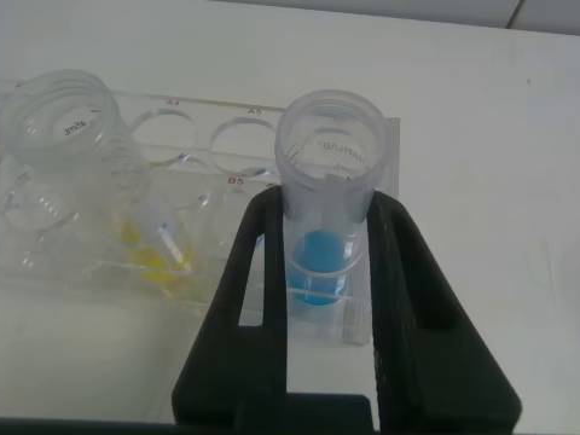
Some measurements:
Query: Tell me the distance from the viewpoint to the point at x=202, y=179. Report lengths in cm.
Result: Around 23.9 centimeters.
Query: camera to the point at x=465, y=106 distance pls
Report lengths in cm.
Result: Around 26.9 centimeters.
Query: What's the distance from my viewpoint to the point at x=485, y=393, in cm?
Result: Around 6.7 centimeters.
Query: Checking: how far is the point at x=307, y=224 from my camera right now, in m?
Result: Around 0.123 meters.
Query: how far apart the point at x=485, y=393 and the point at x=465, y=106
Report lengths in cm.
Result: Around 24.4 centimeters.
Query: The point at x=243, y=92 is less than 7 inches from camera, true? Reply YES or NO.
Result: NO.
